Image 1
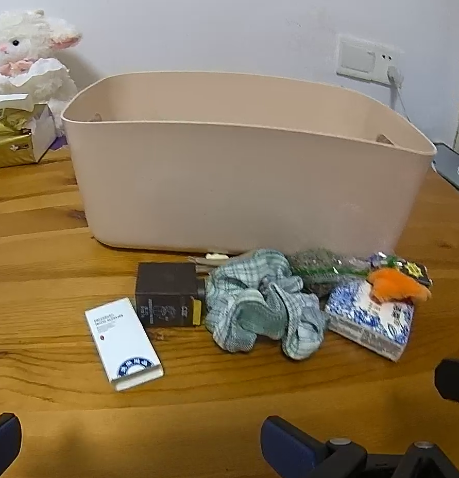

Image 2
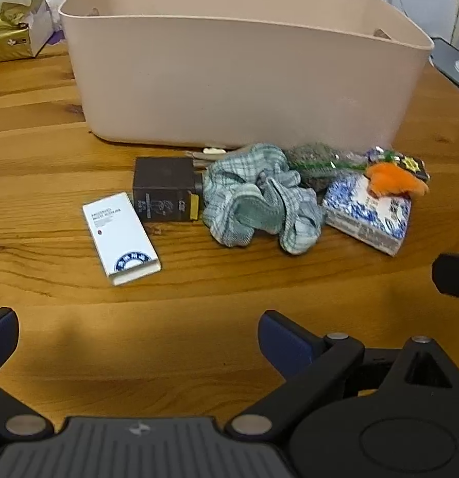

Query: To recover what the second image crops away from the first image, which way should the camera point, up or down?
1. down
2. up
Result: 2
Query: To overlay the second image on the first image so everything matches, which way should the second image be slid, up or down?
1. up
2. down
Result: 2
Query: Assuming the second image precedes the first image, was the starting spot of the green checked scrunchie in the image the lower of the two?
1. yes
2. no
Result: 2
